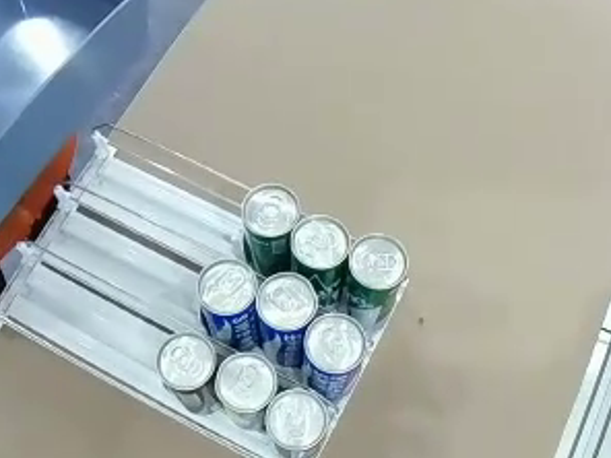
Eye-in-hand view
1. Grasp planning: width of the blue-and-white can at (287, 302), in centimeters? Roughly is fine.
4 centimeters
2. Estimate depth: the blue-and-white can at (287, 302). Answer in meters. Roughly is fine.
0.62 meters
